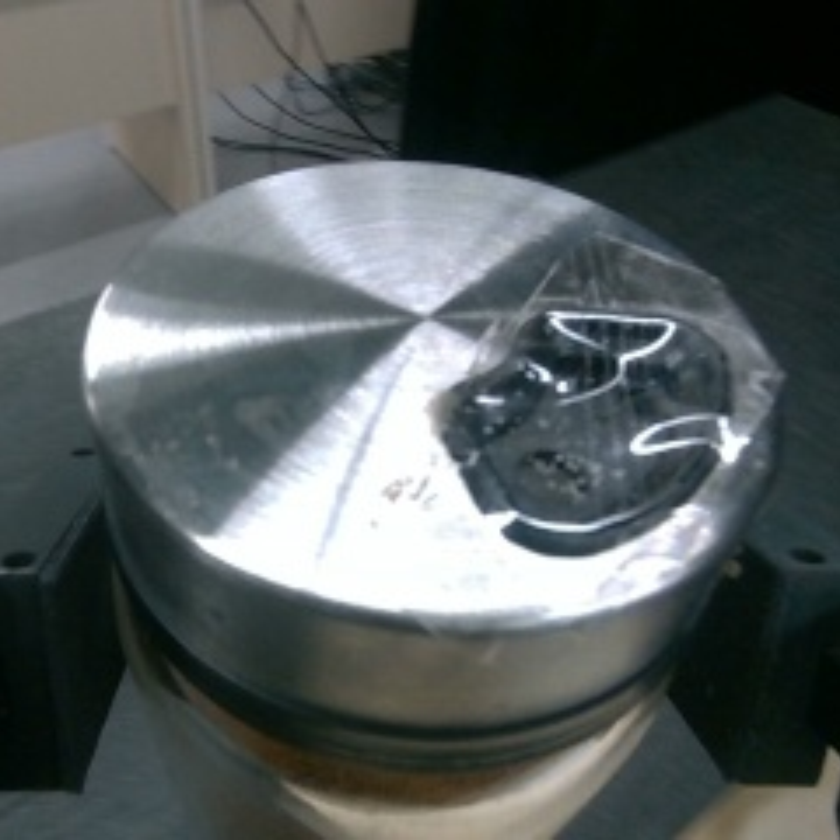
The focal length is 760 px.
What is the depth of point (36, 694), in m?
0.073
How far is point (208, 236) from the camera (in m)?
0.079
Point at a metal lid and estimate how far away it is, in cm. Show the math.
Location: (432, 386)
Opposite edges: (103, 448), (768, 448)
Apparent span = 768 - 103 = 665 px
Real span ≈ 5.5 cm
Depth = focal length × real span / apparent span = 760 × 5.5 / 665 = 6.3 cm
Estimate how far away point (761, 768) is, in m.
0.077
